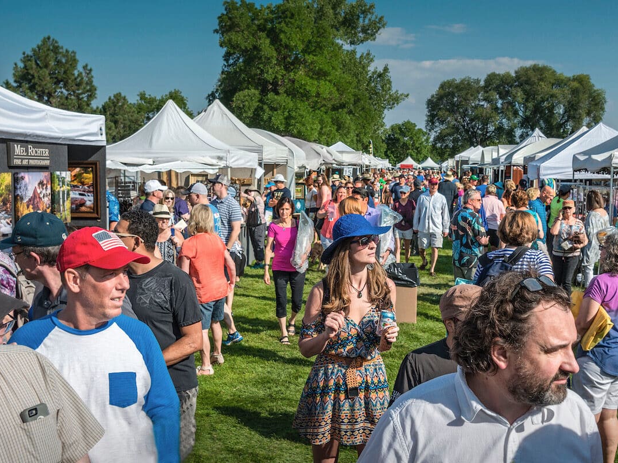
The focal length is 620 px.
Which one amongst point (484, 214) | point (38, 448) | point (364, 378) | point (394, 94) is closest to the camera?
point (38, 448)

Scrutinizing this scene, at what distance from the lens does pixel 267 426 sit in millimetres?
5620

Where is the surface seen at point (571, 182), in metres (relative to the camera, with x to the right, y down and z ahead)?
(9.05, -1.71, 20.62)

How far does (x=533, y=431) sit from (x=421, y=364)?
138 cm

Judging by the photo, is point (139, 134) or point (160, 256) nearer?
point (160, 256)

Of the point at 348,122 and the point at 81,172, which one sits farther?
the point at 348,122

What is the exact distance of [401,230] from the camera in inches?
545

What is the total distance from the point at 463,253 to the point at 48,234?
22.6 feet

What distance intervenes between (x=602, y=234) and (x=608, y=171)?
16.3ft

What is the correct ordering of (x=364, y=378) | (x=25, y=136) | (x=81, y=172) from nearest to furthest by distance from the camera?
(x=364, y=378) → (x=25, y=136) → (x=81, y=172)

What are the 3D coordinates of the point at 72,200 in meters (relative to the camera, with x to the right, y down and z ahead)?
(-2.93, -0.39, 7.86)

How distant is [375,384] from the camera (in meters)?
3.78

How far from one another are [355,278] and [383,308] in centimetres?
26

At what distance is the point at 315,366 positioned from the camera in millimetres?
3793

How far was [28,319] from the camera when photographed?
3.63 meters

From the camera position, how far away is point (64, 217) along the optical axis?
23.3 feet

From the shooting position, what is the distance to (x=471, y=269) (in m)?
9.04

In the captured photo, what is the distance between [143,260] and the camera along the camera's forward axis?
279cm

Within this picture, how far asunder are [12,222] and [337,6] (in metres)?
49.7

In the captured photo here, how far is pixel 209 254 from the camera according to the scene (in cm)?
652

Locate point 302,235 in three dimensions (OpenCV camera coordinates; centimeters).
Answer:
(-8, 6, 781)

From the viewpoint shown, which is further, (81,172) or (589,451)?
(81,172)

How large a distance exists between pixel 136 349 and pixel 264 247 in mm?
10519
